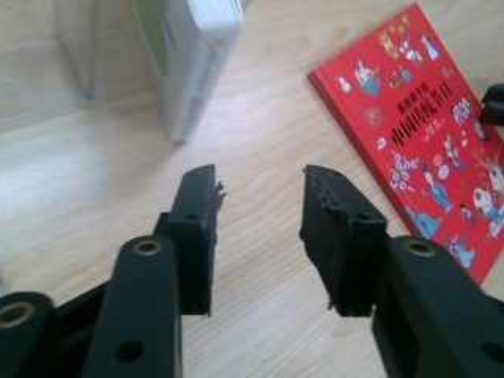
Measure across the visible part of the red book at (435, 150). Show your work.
Actual span: about 24.6 cm
Edge pixels: (361, 38), (501, 251)
Apparent span = sqrt((501 - 361)^2 + (251 - 38)^2) = 255 px
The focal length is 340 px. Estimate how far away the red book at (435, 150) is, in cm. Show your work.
Distance from the camera = focal length * actual span / apparent span = 340 * 24.6 / 255 = 32.8 cm
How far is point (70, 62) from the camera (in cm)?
21.5
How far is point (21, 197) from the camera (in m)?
0.191
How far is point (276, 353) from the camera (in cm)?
23.3
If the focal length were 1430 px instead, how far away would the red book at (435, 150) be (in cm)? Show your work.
Distance from the camera = focal length * actual span / apparent span = 1430 * 24.6 / 255 = 138.0 cm
